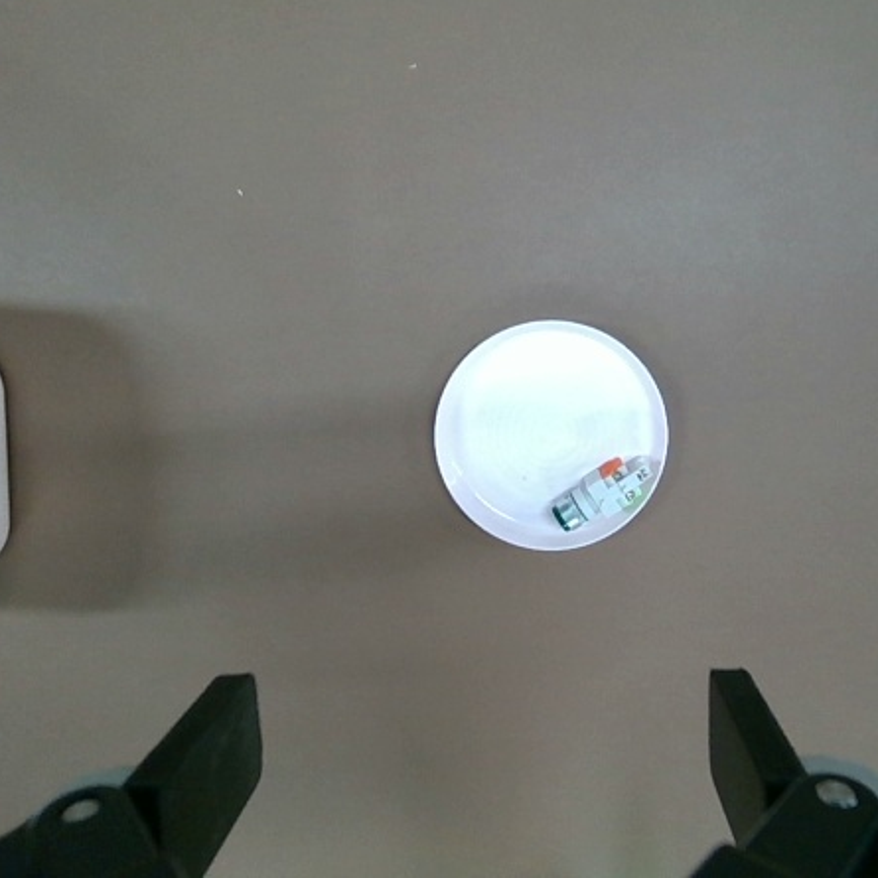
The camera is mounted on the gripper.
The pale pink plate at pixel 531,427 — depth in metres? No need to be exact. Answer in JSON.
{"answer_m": 0.62}
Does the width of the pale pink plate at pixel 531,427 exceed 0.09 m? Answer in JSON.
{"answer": true}
